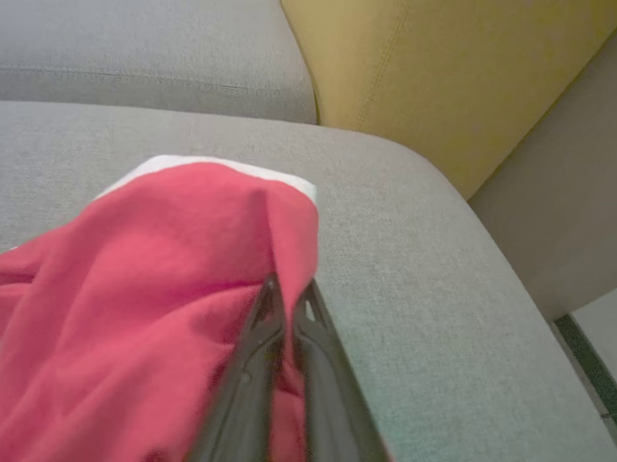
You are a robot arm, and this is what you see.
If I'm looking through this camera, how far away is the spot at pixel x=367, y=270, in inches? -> It's about 8.4 in away.
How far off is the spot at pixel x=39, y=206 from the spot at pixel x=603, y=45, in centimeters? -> Somewhere around 64.5 cm.
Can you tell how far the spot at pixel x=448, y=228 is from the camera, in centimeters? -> The camera is 27.7 cm from the spot at pixel x=448, y=228.
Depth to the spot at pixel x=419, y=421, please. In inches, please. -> 6.1 in.
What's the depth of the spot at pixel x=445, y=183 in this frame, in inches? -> Roughly 13.5 in.
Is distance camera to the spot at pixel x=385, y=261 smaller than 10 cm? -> No.
